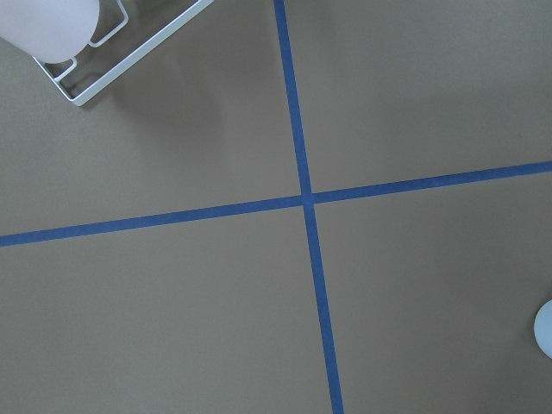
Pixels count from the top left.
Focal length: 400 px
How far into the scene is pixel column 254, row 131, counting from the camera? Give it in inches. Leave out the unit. 15.0
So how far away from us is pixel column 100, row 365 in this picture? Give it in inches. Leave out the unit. 14.4
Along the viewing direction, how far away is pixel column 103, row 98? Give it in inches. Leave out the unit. 15.3
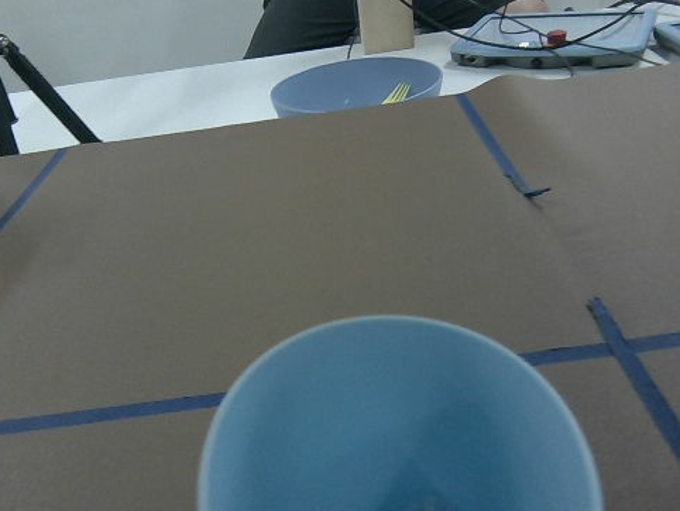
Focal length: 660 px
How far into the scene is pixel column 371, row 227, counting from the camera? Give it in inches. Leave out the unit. 17.8
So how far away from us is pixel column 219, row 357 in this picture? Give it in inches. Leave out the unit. 13.9
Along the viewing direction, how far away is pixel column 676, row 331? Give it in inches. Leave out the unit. 13.0
